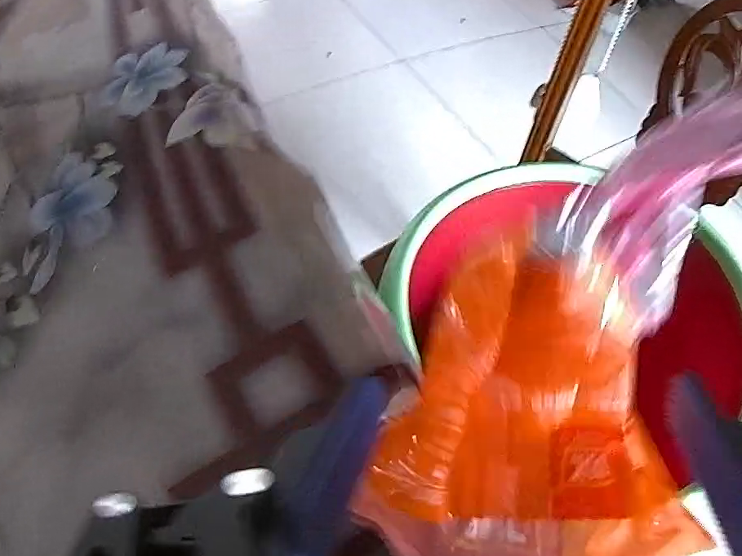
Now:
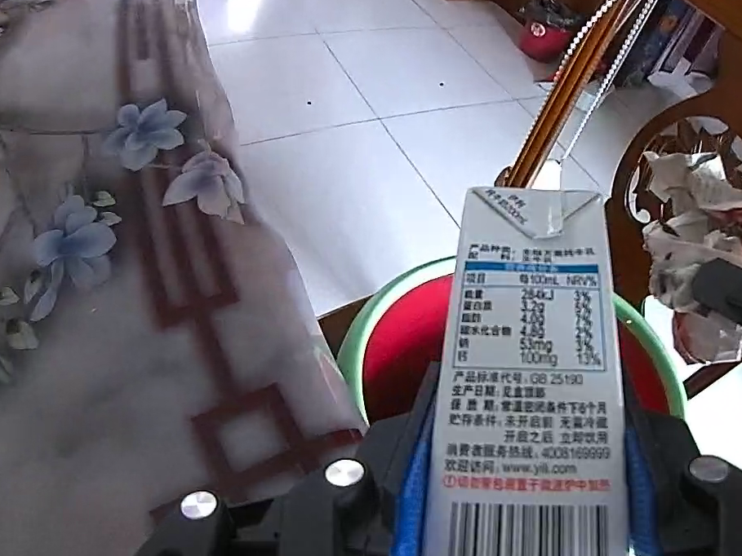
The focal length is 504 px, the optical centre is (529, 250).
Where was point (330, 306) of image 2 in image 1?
[365, 250]
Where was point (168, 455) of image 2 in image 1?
[185, 418]
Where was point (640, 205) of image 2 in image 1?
[688, 107]
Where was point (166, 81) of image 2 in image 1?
[164, 26]
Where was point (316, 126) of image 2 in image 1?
[338, 76]
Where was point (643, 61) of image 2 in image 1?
out of view
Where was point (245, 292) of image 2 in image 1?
[262, 220]
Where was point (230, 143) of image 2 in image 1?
[240, 80]
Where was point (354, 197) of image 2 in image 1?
[385, 140]
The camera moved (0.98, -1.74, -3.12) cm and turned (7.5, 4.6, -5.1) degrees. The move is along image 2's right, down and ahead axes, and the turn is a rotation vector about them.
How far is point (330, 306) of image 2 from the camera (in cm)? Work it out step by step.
Match in image 1: (365, 250)
Lens distortion: too large to triangulate
Depth by eye ~ 103.2 cm
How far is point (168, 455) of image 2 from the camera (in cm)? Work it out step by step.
Match in image 1: (185, 418)
Lens distortion: too large to triangulate
Depth by eye ~ 14.4 cm
